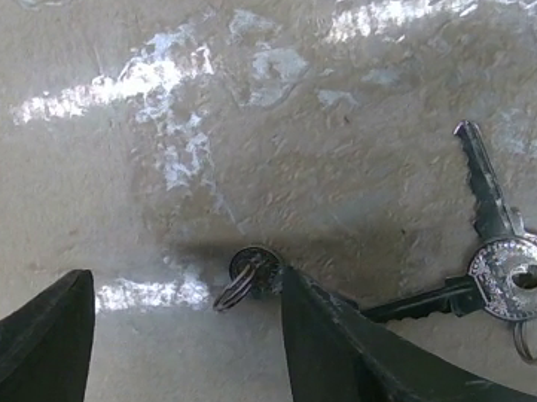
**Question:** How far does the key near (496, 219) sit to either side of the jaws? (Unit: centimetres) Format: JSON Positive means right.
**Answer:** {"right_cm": 7.0}

